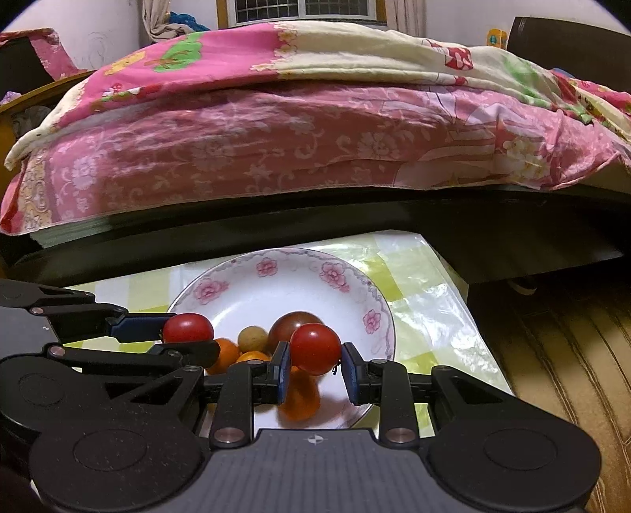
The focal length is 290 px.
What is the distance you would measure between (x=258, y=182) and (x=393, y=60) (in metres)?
0.216

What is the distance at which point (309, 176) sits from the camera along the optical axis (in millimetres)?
283

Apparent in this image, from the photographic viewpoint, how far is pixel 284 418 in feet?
0.603

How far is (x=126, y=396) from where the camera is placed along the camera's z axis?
0.063 m

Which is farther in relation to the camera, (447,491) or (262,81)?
(262,81)

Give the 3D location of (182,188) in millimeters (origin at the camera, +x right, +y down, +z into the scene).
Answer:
(-142, -93, 270)

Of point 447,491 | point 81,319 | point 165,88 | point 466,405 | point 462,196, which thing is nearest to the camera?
point 447,491

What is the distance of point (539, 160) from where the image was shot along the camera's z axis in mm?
270

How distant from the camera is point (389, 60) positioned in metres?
0.262

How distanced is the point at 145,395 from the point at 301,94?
0.286 metres

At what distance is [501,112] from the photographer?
0.253m

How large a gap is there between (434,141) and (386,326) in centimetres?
20.3

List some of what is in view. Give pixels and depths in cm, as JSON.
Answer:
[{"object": "bed", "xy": [275, 138], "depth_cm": 25.6}, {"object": "checked tablecloth", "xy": [426, 300], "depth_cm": 25.0}]

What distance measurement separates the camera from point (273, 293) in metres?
0.263

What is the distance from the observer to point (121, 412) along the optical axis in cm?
5.4

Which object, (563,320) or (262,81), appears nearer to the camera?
(262,81)

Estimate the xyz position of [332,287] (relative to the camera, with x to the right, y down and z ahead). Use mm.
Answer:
(12, 7, 253)

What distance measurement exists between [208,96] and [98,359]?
0.274 m
